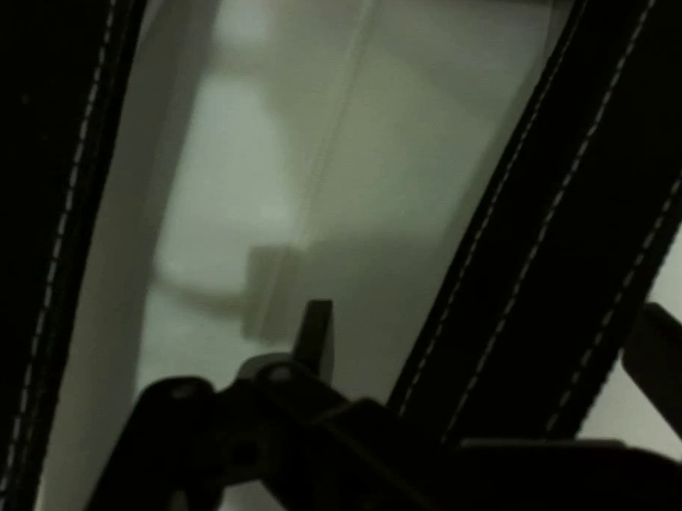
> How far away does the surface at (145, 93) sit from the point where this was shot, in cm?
21.5 cm
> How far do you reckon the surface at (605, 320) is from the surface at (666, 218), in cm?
3.1 cm
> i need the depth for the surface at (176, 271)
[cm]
19.8 cm
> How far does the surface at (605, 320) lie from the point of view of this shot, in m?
0.138 m
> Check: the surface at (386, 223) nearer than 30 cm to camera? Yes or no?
yes
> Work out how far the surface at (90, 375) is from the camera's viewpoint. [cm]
18.9 cm
